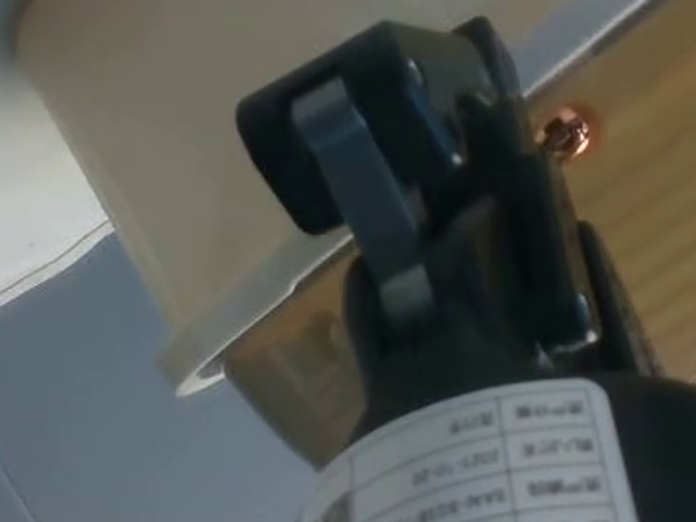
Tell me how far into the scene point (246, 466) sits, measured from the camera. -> 148.7 cm
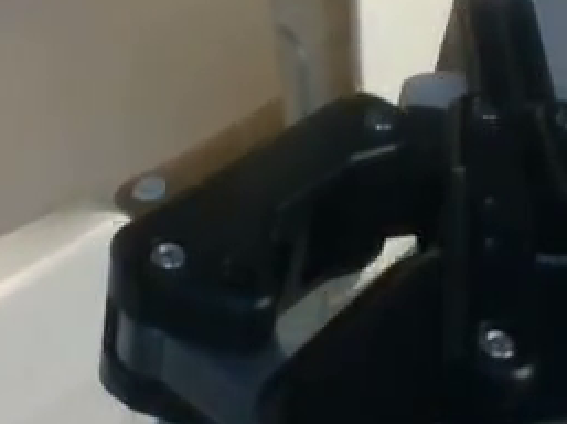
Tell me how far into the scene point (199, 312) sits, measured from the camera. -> 15.5 cm
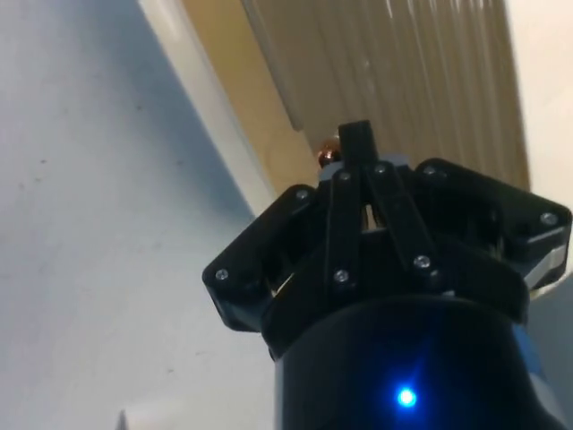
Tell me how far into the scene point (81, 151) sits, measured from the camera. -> 44.2 cm
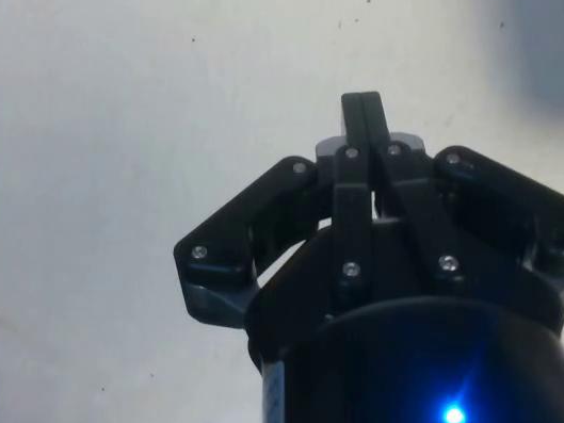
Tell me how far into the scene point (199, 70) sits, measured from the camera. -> 54.6 cm
